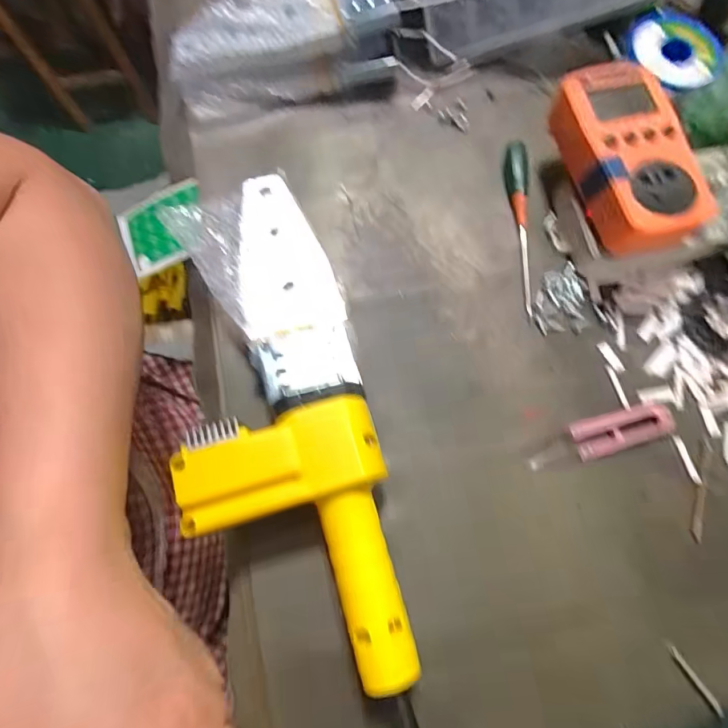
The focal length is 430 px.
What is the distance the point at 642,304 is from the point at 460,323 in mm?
135

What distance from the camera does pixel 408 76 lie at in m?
0.356

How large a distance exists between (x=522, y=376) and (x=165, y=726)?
0.265 metres

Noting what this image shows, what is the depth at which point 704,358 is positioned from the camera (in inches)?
12.14

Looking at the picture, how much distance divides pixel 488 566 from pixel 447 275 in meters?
0.204

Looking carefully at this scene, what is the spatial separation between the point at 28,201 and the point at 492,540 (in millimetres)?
317

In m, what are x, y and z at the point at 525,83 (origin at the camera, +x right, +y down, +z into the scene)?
(0.139, -0.242, 0.371)

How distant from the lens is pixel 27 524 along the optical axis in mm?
154

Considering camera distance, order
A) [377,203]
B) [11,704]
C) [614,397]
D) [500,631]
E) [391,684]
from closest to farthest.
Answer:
[11,704]
[391,684]
[500,631]
[614,397]
[377,203]

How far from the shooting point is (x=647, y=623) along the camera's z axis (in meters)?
0.268

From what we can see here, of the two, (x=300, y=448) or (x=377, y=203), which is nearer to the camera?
(x=300, y=448)

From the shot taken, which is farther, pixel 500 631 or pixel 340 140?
pixel 340 140

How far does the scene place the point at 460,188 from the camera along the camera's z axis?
34.6cm

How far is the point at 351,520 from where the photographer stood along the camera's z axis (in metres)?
0.242

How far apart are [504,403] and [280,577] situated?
0.188 metres

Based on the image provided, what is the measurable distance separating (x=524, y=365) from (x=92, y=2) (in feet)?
4.673

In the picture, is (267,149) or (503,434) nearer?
(503,434)

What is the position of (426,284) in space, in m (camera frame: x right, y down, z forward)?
(0.047, -0.060, 0.327)

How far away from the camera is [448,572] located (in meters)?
0.273

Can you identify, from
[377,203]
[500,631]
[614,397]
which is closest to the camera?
[500,631]

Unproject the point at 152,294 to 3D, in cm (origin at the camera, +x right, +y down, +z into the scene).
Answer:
(-50.9, -16.8, 103.4)

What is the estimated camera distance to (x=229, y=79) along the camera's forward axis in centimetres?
33.9

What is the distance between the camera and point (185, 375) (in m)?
0.418
